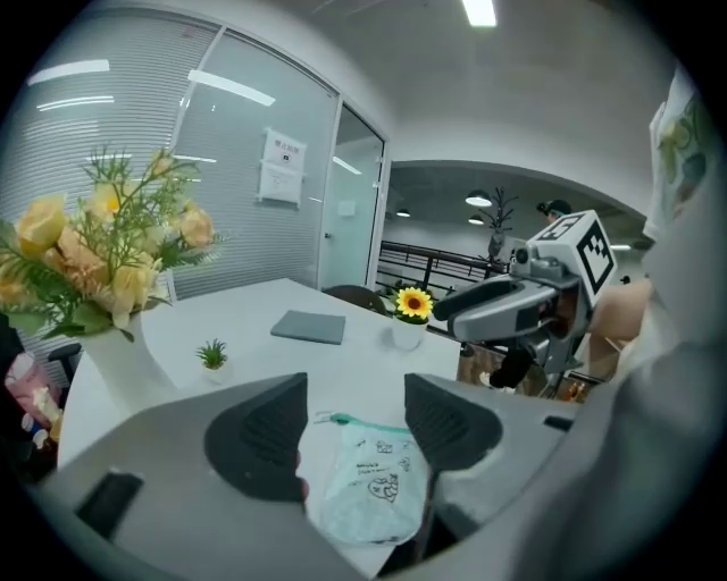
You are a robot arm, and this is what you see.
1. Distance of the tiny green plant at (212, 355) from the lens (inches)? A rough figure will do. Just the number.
11
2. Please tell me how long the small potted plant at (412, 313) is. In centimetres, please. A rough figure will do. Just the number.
18
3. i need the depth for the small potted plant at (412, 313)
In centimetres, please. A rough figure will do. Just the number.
43
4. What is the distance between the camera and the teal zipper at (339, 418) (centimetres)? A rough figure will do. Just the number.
26
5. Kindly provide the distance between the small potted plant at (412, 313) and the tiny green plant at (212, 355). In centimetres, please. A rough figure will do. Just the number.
47
